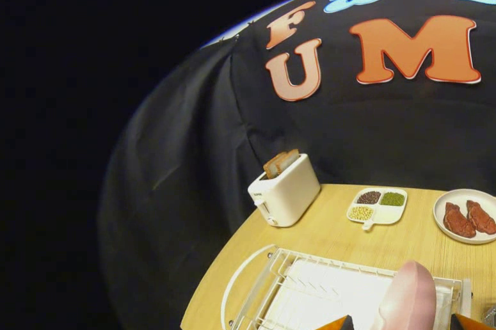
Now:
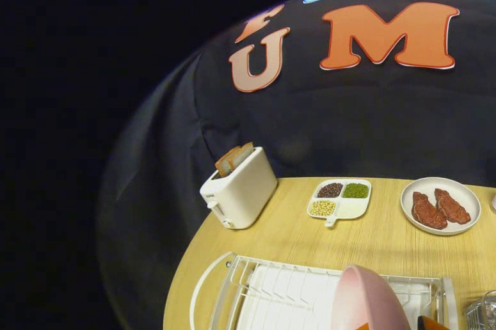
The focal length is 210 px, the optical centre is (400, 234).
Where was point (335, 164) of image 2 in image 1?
[373, 174]
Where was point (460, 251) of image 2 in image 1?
[486, 259]
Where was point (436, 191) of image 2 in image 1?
[468, 202]
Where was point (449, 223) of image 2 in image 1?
[478, 233]
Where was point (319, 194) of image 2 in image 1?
[358, 200]
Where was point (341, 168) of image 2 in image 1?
[379, 177]
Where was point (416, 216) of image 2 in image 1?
[447, 225]
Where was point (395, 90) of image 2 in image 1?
[428, 105]
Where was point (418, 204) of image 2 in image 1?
[450, 214]
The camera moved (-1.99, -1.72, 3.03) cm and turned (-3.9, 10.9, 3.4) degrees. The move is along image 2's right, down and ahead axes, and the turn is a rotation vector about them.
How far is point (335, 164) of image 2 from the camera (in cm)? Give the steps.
Match in image 1: (373, 174)
Lens distortion: too large to triangulate
Depth by eye ≈ 60.4 cm
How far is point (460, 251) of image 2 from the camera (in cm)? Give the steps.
Match in image 1: (486, 259)
Lens distortion: too large to triangulate
Depth by eye ≈ 40.6 cm
